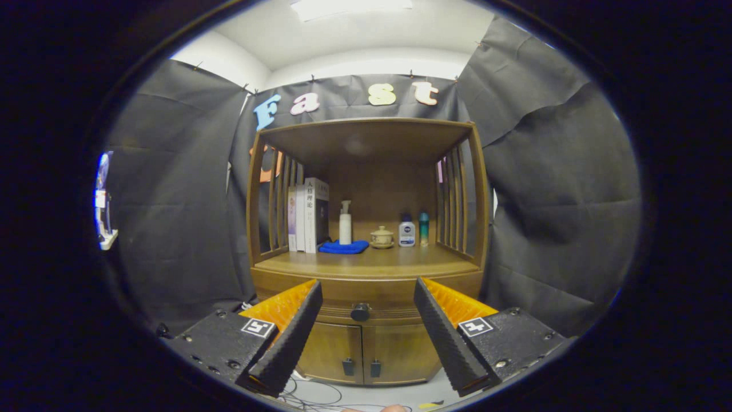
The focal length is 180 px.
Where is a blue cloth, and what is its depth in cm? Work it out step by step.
Pixel: (331, 246)
Endpoints: (321, 246), (367, 246)
Size in pixels = 367 - 321 = 46 px
True size ≈ 15.0 cm
Depth = focal length * true size / size in pixels = 180 * 15.0 / 46 = 58.7 cm
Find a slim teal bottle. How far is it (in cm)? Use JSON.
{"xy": [423, 215], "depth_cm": 66.0}
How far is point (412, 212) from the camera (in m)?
0.692
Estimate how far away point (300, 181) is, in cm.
65.0
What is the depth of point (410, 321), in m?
0.319
